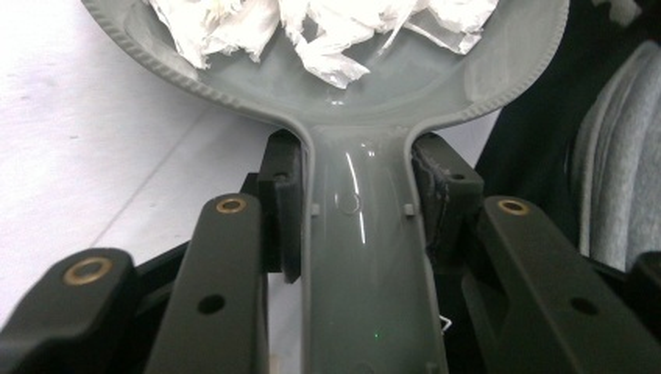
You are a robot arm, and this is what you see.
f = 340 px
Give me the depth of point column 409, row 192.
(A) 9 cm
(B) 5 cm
A
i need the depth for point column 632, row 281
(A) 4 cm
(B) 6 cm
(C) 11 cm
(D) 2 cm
B
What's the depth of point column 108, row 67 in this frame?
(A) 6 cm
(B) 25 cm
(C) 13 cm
C
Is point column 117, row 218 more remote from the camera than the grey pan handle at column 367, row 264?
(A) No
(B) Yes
B
